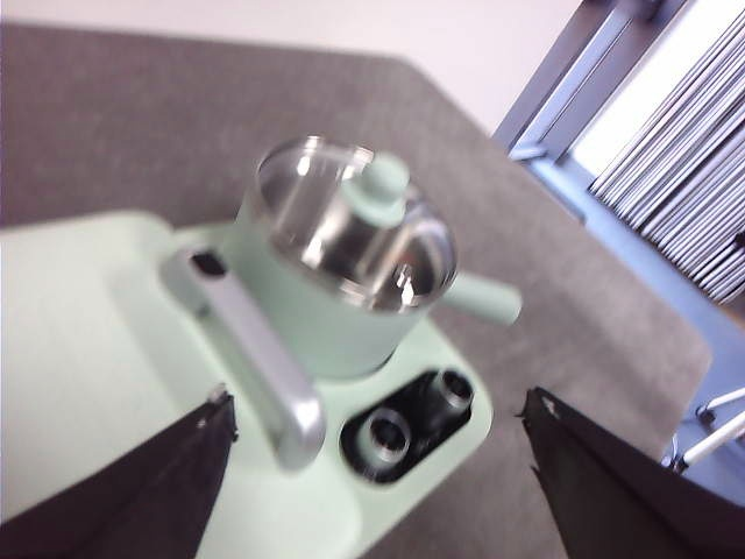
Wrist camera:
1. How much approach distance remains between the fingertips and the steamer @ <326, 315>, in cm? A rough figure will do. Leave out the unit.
20
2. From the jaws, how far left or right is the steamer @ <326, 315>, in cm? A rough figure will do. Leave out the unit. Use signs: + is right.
-4
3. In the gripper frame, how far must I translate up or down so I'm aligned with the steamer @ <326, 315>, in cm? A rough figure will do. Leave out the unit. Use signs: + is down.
6
